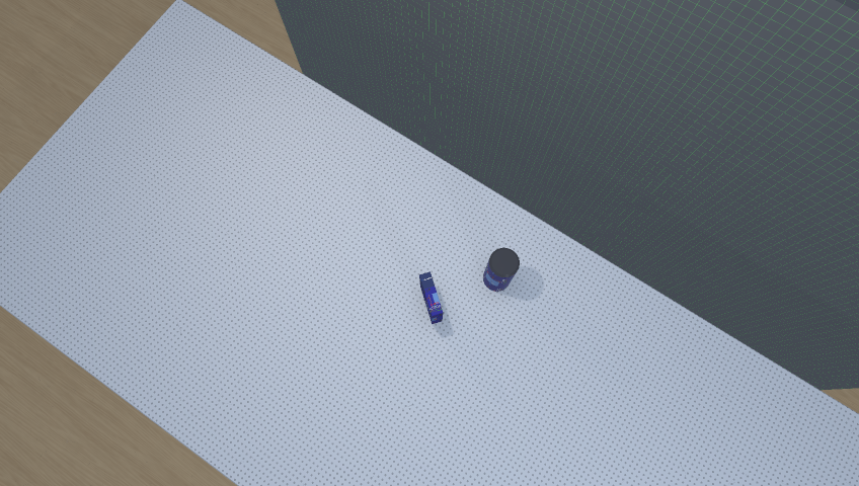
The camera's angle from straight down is 16°.
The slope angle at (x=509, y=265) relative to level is 0°.
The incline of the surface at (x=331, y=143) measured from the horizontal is 0°.
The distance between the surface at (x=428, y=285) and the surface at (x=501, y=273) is 129 millimeters.
